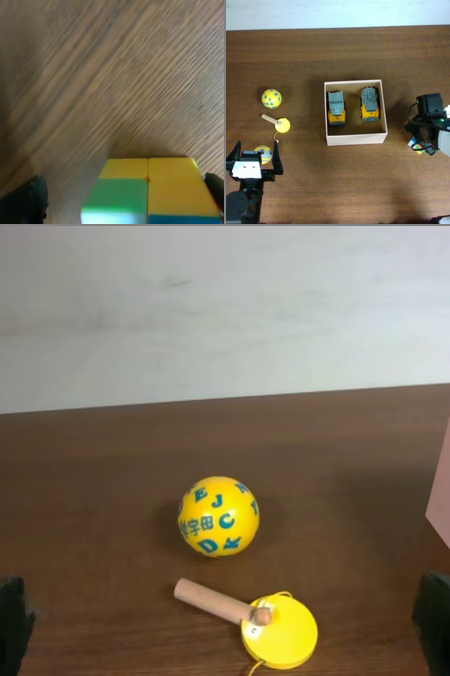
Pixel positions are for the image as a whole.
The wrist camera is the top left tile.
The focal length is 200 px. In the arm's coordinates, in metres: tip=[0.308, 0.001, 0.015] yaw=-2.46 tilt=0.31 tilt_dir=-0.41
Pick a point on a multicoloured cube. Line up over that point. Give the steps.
Multicoloured cube: pixel (172, 186)
Going straight down, the gripper lands at: (119, 185)
Offset right in the picture ≈ 0.023 m
Offset up in the picture ≈ 0.006 m
Picture right, in the arm's axes = (cos(yaw), sin(yaw)) = (cos(-2.46), sin(-2.46)) = (-0.777, -0.630)
Picture up, in the arm's axes = (-sin(yaw), cos(yaw)) = (0.630, -0.777)
Move = offset right * picture right + offset up * picture up = 0.023 * (-0.777, -0.630) + 0.006 * (0.630, -0.777) = (-0.014, -0.019) m
New position = tip + move = (0.308, 0.001) + (-0.014, -0.019) = (0.294, -0.018) m
Length of the move = sqrt((-0.014)^2 + (-0.019)^2) = 0.024 m
Lined up before moving (within 0.02 m)? 0.024 >= 0.02, so no
